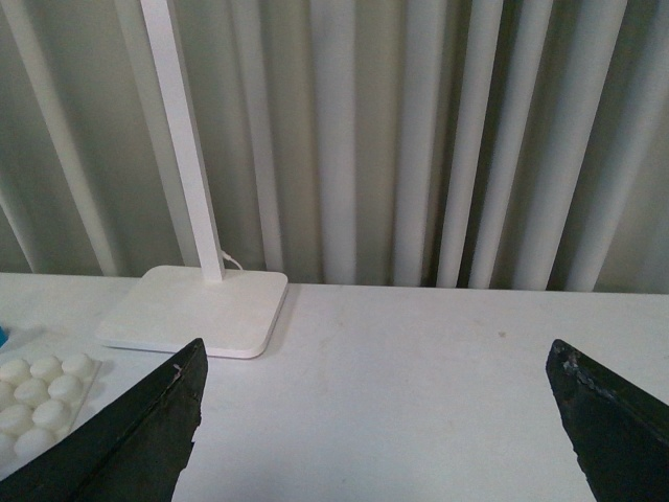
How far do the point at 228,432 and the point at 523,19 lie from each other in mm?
509

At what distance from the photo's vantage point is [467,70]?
1.516 feet

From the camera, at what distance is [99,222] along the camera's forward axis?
60.4 cm

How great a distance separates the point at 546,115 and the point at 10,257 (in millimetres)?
784

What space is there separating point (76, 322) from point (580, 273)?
26.26 inches

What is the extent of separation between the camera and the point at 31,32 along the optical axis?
48.8cm

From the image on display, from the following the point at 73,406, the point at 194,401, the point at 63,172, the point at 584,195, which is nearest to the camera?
the point at 194,401

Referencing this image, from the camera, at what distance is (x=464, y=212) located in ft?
1.762

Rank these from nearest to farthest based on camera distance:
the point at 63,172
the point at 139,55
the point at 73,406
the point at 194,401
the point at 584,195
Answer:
the point at 194,401 < the point at 73,406 < the point at 139,55 < the point at 584,195 < the point at 63,172

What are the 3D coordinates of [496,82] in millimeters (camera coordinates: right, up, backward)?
(188, 203, -482)

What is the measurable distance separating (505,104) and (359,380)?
1.156 feet

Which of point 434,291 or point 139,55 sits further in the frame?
point 434,291

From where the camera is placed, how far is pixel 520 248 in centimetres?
57.6

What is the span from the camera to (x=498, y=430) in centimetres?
37.9

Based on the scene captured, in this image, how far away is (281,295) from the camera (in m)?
0.544

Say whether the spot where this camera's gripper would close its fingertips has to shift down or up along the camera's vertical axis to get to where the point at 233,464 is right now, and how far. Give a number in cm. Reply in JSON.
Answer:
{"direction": "down", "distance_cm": 15.7}

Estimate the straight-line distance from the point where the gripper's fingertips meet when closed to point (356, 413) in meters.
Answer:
0.325

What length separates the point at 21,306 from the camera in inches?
21.78

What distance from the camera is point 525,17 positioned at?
429 mm

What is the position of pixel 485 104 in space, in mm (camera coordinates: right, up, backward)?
(172, 174, -473)

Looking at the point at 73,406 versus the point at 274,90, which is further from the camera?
the point at 274,90

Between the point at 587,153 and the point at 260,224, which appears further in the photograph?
the point at 260,224

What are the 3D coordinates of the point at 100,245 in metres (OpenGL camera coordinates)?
(-0.352, 0.016, -0.622)

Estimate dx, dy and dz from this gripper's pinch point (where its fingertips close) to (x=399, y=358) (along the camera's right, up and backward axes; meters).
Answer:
(0.064, -0.091, -0.362)

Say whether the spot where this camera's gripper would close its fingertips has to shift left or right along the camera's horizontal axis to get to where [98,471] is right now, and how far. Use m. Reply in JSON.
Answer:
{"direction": "left", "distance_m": 0.043}

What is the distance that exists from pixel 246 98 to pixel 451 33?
251 mm

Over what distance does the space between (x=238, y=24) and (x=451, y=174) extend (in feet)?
1.009
